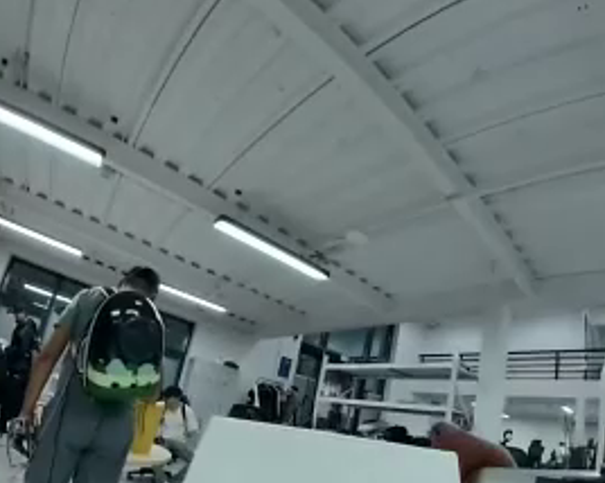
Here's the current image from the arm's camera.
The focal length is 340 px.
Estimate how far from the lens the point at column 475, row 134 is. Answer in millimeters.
Close to 1997 millimeters.
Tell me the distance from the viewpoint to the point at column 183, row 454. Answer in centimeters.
I'd estimate 354.8 centimeters.
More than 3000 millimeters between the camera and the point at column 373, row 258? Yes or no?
Yes
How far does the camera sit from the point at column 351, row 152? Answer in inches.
It's roughly 99.4 inches from the lens.
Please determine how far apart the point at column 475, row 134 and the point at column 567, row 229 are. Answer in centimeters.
It's about 120.3 centimeters.
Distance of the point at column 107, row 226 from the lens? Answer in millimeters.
4614 millimeters from the camera.
